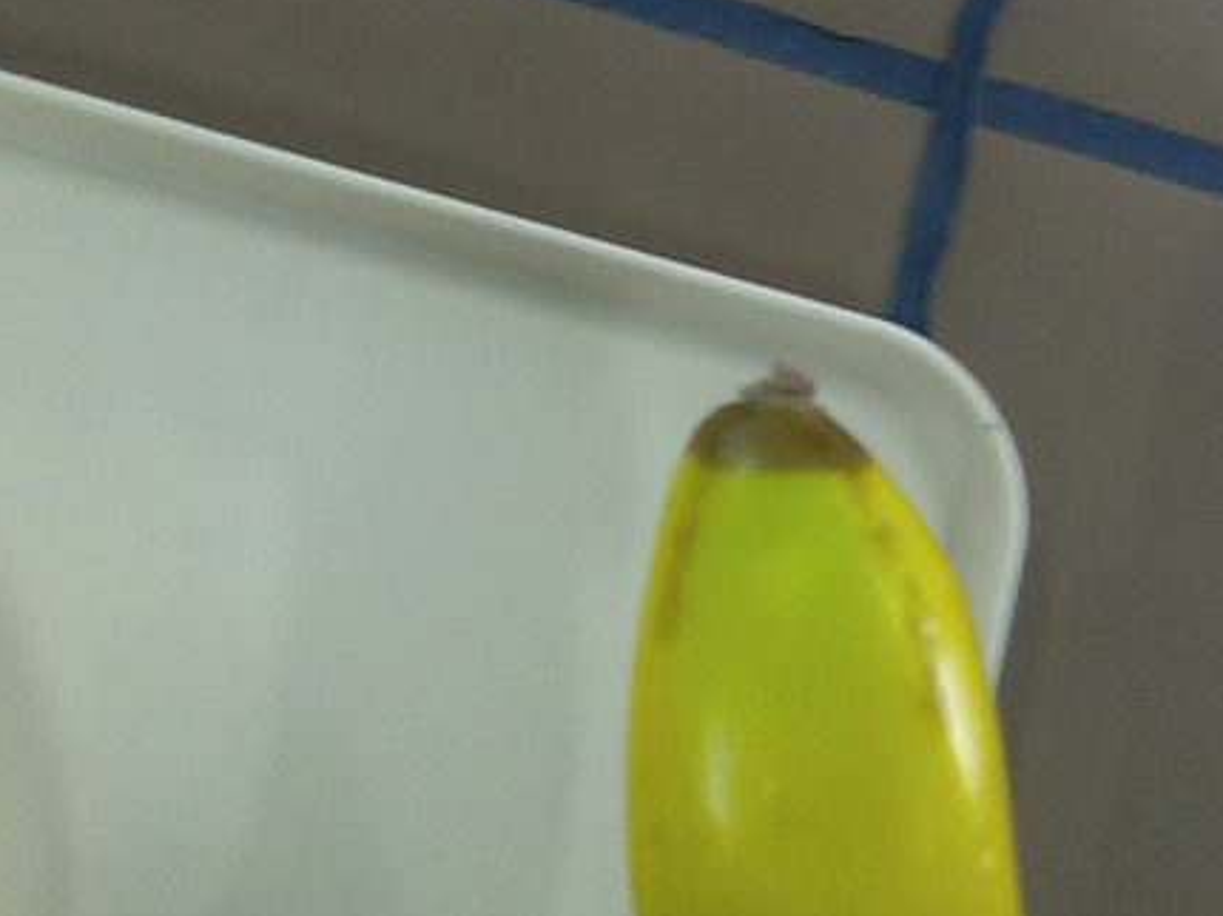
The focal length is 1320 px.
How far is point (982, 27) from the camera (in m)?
0.255
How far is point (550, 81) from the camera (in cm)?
24.4
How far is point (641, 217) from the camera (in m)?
0.244
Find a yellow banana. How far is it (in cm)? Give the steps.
Position in the image: (817, 752)
Endpoints: (635, 675), (985, 675)
Apparent size = 985 - 635 = 350 px
Real size ~ 4.1 cm
Depth = focal length * real size / apparent size = 1320 * 4.1 / 350 = 15.5 cm
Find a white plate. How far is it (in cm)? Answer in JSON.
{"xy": [254, 462], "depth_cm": 23.0}
